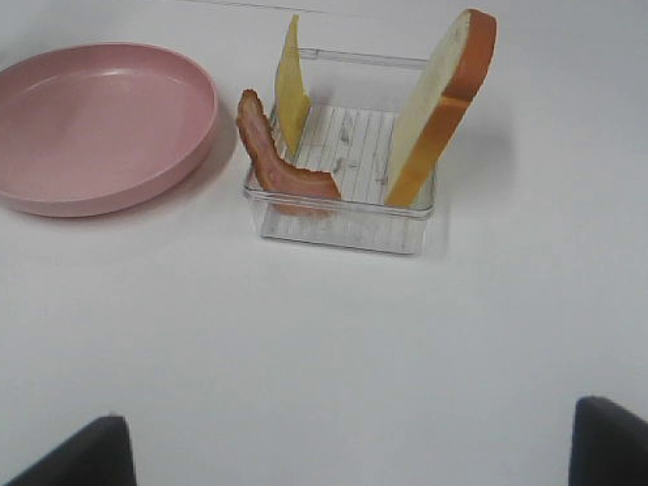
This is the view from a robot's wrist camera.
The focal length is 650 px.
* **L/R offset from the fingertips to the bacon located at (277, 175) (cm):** 3.9 to the left
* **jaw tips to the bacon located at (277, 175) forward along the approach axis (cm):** 36.2
